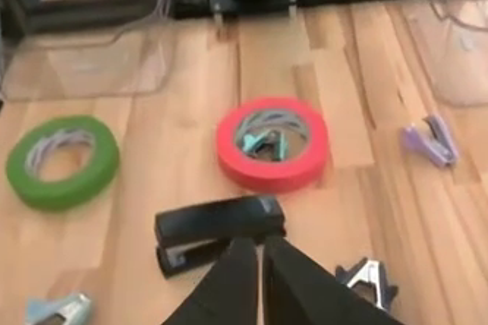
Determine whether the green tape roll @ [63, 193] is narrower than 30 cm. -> yes
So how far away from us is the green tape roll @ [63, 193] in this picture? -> Roughly 487 mm from the viewpoint.
